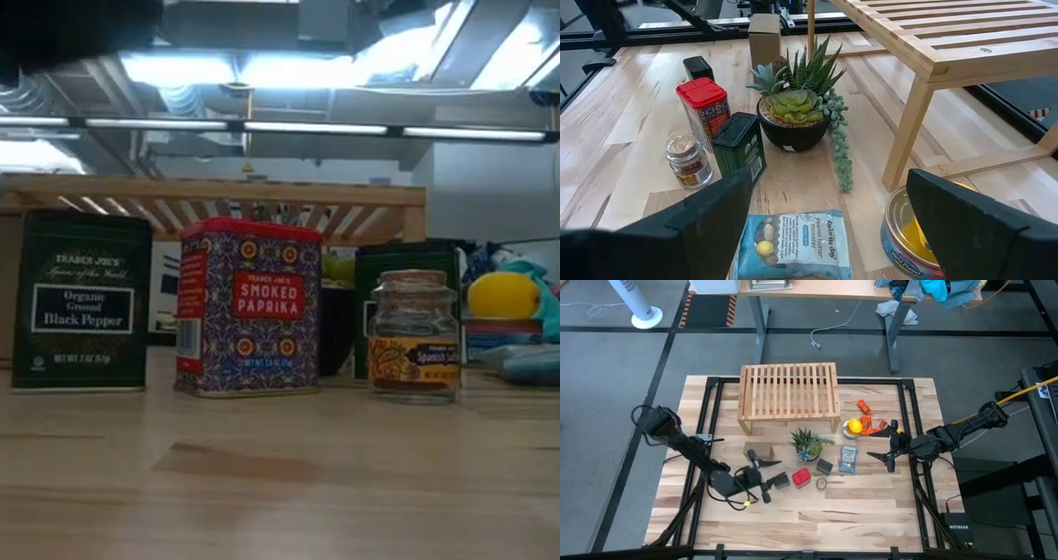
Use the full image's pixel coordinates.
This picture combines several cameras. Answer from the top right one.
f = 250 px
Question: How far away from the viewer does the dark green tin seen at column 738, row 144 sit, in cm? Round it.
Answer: around 25cm

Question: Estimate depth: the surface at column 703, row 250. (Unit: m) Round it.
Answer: around 0.07m

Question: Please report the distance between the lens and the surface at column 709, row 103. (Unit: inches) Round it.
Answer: around 12in

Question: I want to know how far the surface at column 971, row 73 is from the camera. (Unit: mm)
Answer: around 214mm

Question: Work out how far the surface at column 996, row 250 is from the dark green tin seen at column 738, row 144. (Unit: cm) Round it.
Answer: around 22cm

